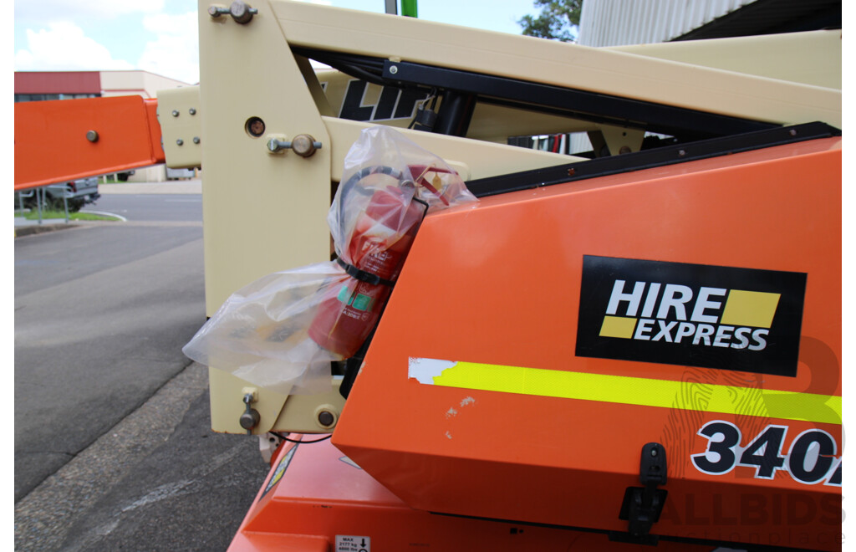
What's the distance to the plastic wrapping from the camera position?
A) 0.92 m
B) 1.38 m
B

Please tell me the depth of the metal latch at pixel 644,498 as seen from the camera.
A) 1.26 m
B) 1.81 m
A

Give me the difference in range between point 289,38 and the red fire extinguisher at pixel 370,267, the first being farther.
A) 0.40 m
B) 0.20 m
B

So how far away from us is the orange engine cover in this picture?
A) 0.31 m
B) 1.23 m
C) 0.62 m
B

I need to know: is point 229,80 over 0.6 m from the camera?
A) No
B) Yes
B

Give me the range from the camera to the yellow stripe decal.
A) 1.23 m
B) 0.17 m
C) 0.33 m
D) 0.64 m
A

I want to know how far point 780,268 is from the camera.
A) 0.69 m
B) 1.18 m
C) 2.04 m
B

I want to know how far point 229,80 is from the red fire extinguisher at pixel 370,267.
A) 0.87 m
B) 0.40 m
C) 0.27 m
D) 0.59 m
D

